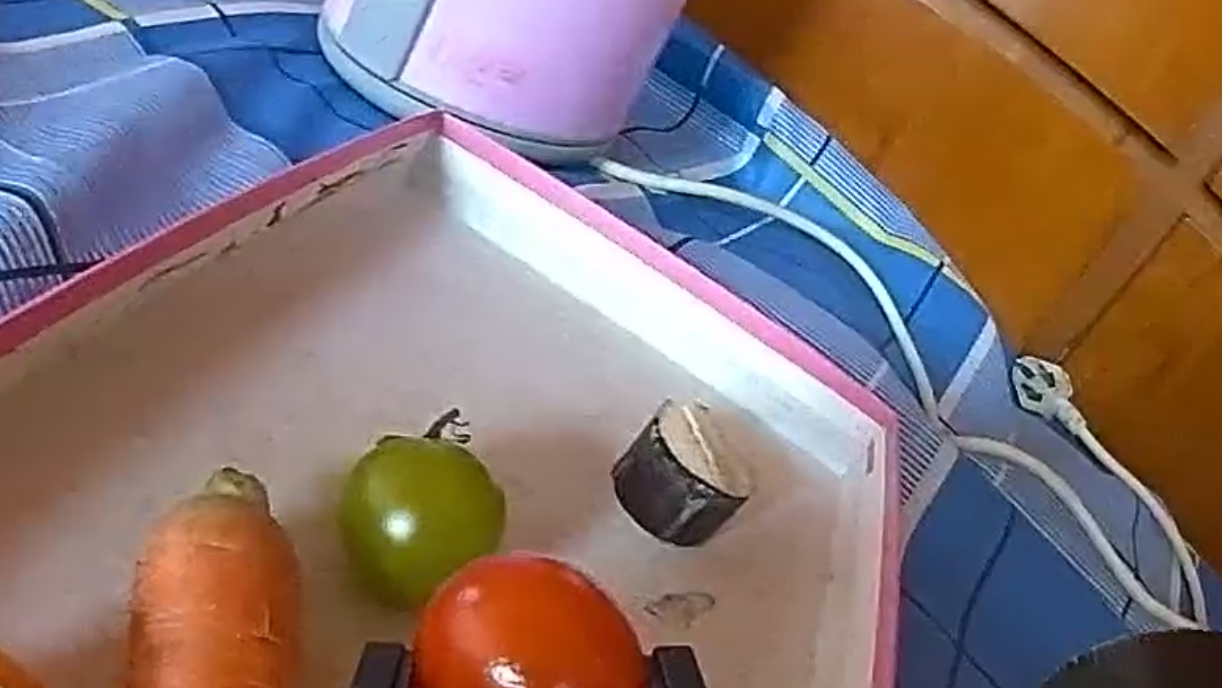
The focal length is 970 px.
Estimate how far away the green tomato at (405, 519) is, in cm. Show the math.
True span ≈ 3.2 cm
Opposite edges: (345, 552), (490, 474)
Apparent span = √((490 − 345)² + (552 − 474)²) = 165 px
Distance = focal length × true span / apparent span = 970 × 3.2 / 165 = 18.8 cm
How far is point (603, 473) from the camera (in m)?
0.263
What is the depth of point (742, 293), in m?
0.382
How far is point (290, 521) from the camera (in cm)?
20.1
